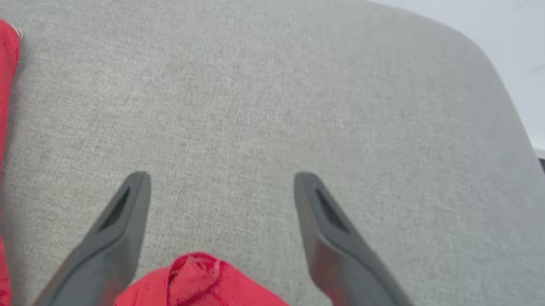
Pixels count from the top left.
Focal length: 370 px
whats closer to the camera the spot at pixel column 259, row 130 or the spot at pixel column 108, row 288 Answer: The spot at pixel column 108, row 288.
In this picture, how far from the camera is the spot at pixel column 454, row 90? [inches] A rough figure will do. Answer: 14 inches.
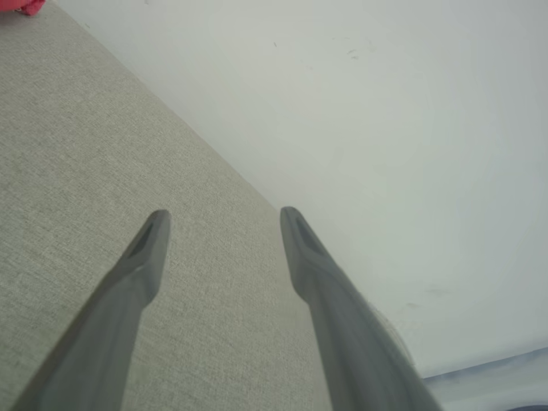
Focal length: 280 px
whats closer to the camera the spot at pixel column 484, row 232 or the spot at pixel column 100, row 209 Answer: The spot at pixel column 100, row 209.
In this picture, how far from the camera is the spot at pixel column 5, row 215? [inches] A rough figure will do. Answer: 6 inches.
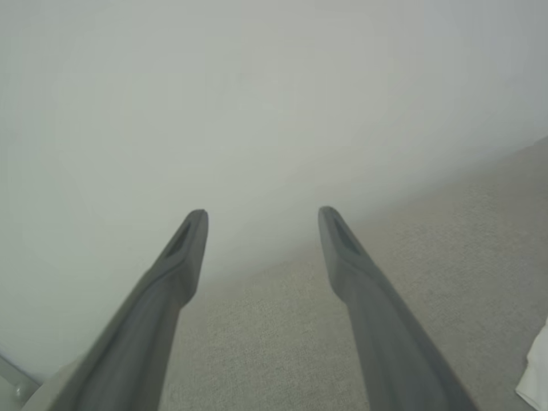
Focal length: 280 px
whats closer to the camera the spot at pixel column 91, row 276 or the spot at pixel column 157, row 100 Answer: The spot at pixel column 157, row 100.
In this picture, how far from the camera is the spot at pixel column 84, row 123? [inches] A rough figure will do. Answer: 17 inches.
